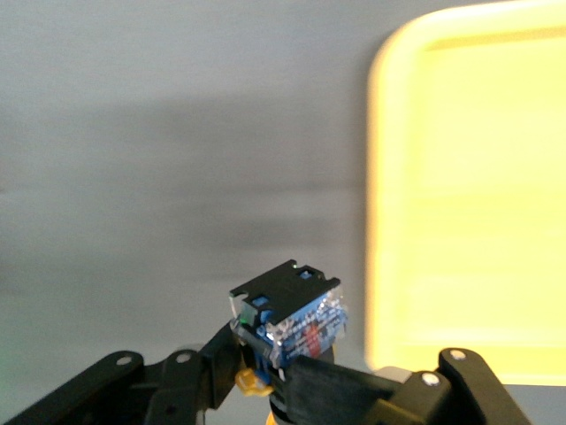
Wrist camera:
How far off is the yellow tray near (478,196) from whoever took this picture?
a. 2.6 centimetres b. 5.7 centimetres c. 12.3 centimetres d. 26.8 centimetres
d.
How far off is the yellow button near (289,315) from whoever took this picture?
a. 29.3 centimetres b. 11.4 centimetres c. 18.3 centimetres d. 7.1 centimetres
b.
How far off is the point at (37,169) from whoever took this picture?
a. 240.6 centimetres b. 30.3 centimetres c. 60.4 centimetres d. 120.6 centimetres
b.
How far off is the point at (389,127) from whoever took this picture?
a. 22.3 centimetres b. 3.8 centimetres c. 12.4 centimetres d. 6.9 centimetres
a.
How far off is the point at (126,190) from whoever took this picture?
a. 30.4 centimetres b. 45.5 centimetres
a.
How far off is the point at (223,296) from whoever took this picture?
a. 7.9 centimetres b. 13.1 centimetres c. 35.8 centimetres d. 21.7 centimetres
c.
